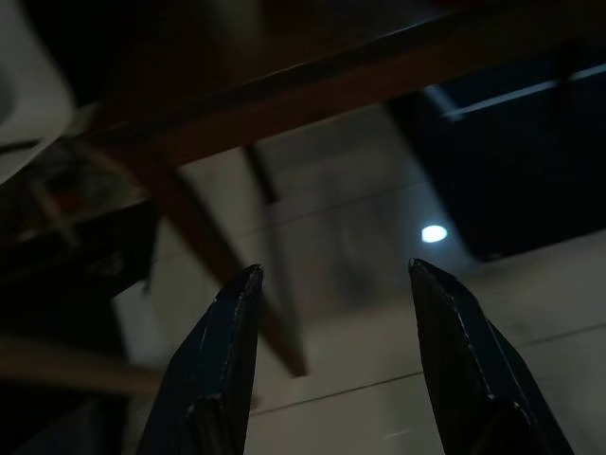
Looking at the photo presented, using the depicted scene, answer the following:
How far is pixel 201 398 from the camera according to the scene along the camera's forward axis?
6.7 cm

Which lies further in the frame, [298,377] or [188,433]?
[298,377]

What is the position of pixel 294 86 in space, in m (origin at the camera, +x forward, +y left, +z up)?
(0.359, 0.013, 0.128)

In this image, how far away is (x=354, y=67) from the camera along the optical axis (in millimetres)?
354

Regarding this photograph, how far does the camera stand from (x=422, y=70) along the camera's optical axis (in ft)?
1.21

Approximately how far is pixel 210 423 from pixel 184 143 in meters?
0.35

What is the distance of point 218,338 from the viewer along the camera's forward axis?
0.260 feet

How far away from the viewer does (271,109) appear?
1.223 ft

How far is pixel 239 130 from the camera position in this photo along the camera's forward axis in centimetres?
38.4

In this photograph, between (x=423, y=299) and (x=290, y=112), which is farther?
(x=290, y=112)

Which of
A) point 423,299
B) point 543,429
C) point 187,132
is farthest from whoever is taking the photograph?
point 187,132

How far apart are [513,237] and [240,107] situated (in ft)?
2.71

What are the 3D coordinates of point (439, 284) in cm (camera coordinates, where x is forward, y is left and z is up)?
(9.2, -3.1, -1.4)

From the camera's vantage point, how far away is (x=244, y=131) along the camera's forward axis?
1.269ft

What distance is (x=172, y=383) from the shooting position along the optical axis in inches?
2.81

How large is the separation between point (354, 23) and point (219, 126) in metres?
0.16

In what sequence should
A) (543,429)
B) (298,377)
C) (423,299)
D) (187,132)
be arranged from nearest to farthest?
(543,429) < (423,299) < (187,132) < (298,377)

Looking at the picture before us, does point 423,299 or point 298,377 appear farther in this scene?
point 298,377

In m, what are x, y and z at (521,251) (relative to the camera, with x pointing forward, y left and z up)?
(0.918, -0.509, -0.066)

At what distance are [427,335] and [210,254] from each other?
0.43m

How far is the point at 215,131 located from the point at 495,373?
0.35m

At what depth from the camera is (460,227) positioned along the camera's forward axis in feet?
3.31

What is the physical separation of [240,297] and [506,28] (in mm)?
382
